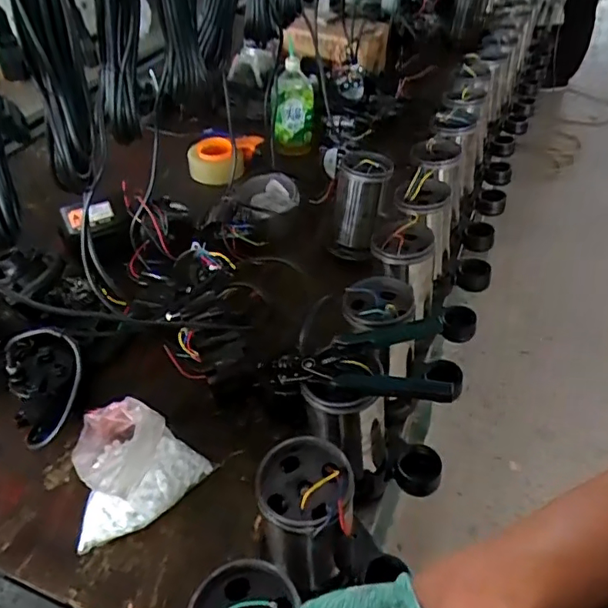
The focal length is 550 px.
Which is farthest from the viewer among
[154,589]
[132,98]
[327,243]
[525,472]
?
[525,472]

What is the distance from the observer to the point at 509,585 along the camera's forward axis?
0.318 meters

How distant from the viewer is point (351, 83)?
4.005 ft

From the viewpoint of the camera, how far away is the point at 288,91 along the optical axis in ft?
3.695

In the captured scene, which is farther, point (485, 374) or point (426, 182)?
point (485, 374)

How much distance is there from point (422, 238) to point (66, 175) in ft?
1.525

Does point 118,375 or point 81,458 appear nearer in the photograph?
point 81,458

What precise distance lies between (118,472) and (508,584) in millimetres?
411

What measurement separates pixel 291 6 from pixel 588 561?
0.966 m

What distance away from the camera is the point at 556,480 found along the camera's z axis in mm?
1553

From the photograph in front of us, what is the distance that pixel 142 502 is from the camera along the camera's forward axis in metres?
0.629

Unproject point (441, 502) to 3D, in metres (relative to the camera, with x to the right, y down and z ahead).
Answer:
(0.364, 0.525, 1.464)

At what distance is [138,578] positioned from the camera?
2.026 ft

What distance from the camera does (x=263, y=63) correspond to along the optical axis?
128.6cm

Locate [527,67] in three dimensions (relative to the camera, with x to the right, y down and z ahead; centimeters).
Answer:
(61.2, -64.8, 151.2)

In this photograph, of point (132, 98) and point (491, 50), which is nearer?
point (132, 98)

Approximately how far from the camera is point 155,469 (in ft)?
2.160

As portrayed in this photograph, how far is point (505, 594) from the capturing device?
0.314 metres

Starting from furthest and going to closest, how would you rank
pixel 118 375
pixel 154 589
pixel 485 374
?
1. pixel 485 374
2. pixel 118 375
3. pixel 154 589

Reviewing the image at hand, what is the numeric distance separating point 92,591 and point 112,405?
0.676 feet

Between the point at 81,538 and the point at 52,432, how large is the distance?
146mm

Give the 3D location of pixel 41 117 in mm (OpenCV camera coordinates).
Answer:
(-267, -190, 563)

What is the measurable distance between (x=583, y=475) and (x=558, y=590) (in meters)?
1.456
